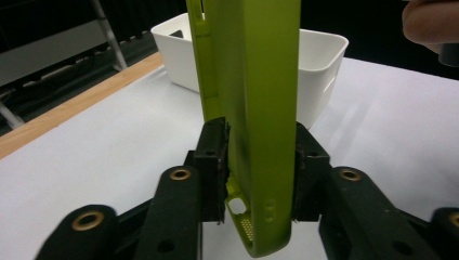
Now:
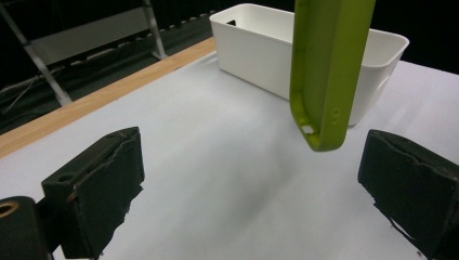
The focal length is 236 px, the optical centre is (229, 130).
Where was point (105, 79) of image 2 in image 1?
[64, 99]
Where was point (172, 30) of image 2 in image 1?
[134, 42]
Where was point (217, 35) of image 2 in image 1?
[161, 48]
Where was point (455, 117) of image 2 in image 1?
[400, 111]
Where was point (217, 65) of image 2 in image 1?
[167, 78]
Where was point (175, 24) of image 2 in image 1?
[136, 35]
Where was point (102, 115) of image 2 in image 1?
[39, 146]
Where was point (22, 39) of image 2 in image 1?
out of view
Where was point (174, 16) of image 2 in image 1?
[134, 27]
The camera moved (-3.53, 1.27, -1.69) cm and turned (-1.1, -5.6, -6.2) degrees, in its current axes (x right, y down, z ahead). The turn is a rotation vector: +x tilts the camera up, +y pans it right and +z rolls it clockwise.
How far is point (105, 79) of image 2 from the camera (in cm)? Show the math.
Match in image 1: (64, 99)
Lens distortion: small
With the camera's turn undone = (64, 99) rotated by (1.1, 5.6, 6.2) degrees = (100, 81)
Parallax in x = 100 - 105 = -5 px, too small to triangulate
Depth ≈ 172.2 cm
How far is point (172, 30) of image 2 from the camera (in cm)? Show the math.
Match in image 1: (134, 42)
Lens distortion: small
With the camera's turn undone = (134, 42) rotated by (1.1, 5.6, 6.2) degrees = (169, 31)
Parallax in x = 169 - 172 = -3 px, too small to triangulate
Depth ≈ 227.0 cm
